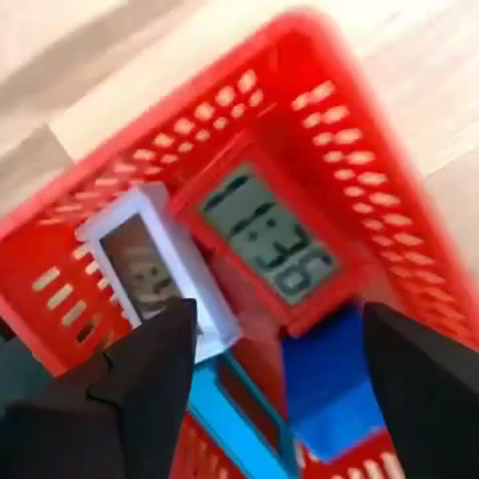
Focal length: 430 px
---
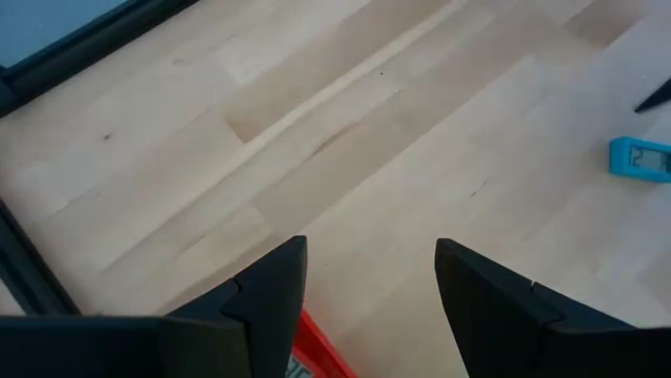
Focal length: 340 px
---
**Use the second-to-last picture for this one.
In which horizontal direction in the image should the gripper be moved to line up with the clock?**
left

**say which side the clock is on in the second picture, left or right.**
right

